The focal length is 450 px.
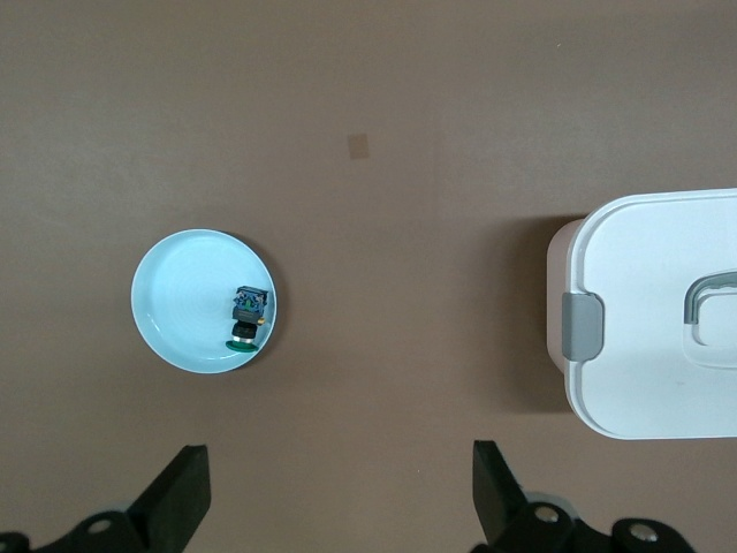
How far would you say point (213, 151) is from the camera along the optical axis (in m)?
0.551

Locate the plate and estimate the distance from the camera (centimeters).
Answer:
[183, 301], 57.3 centimeters

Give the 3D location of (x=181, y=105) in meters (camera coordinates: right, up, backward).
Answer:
(-0.234, 0.216, -0.544)

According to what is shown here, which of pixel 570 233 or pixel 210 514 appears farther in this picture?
pixel 210 514

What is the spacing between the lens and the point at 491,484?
123 millimetres

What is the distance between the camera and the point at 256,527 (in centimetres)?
62.0

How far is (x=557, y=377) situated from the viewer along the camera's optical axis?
580 mm

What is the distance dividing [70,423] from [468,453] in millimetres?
543

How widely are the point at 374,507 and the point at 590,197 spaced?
0.497m

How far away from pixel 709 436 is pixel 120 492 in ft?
2.357

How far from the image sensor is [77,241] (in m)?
0.571

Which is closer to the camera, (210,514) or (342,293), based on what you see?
(342,293)

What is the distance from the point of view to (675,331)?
413 millimetres

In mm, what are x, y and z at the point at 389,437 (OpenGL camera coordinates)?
(24, -208, -597)

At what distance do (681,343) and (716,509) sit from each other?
0.355 m

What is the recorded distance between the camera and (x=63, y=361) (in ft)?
1.948

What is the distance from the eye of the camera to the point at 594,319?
41.2 cm

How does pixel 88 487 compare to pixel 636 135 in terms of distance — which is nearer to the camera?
pixel 636 135
